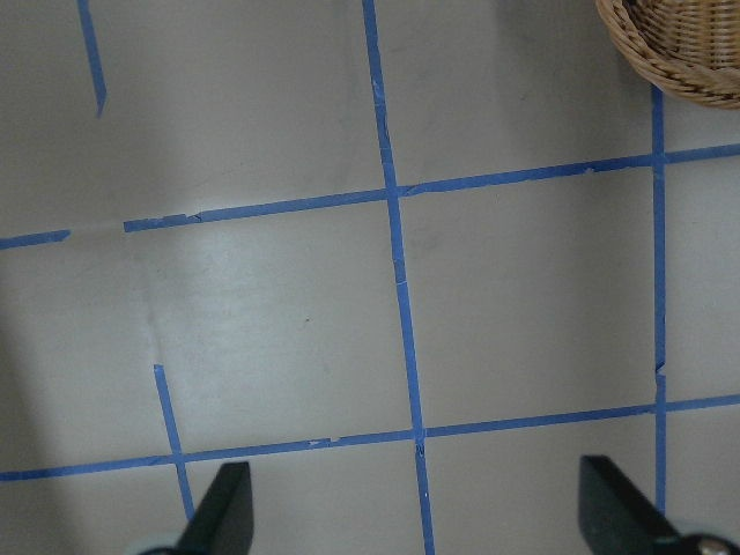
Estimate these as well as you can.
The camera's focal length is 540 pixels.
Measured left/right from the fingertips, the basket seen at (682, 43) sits 9.5 inches right.
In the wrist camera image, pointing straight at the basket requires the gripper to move up.
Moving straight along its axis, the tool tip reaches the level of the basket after 12.1 inches.
